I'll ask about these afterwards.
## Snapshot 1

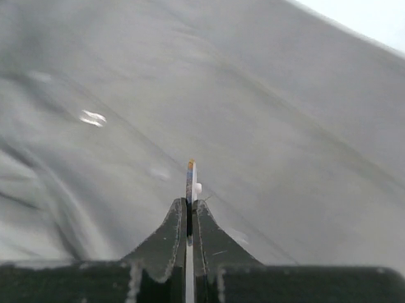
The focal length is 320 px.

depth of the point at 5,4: 37 centimeters
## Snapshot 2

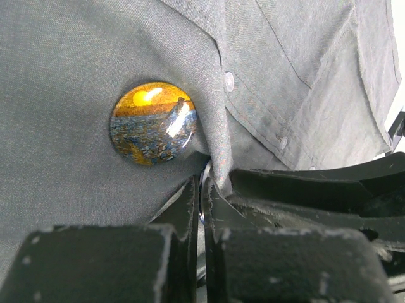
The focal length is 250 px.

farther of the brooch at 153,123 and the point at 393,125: the point at 393,125
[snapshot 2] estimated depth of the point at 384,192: 16 centimeters
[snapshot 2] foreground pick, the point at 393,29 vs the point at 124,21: the point at 124,21
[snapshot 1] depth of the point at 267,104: 31 centimeters
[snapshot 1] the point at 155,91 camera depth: 33 centimeters
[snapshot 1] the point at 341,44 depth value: 32 centimeters
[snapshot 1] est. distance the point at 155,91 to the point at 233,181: 12 centimeters
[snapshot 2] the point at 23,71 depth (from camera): 8 centimeters
